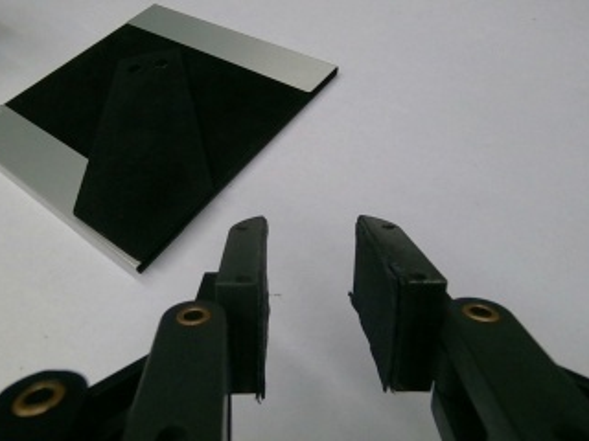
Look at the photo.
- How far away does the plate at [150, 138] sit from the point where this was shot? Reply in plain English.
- The camera sees the plate at [150, 138] at a depth of 20.6 centimeters.
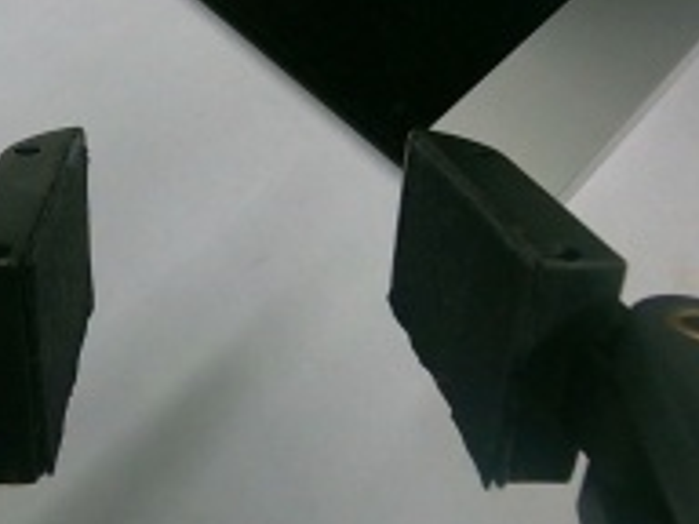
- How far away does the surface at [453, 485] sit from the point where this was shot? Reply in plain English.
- The camera sees the surface at [453, 485] at a depth of 14.7 centimeters.
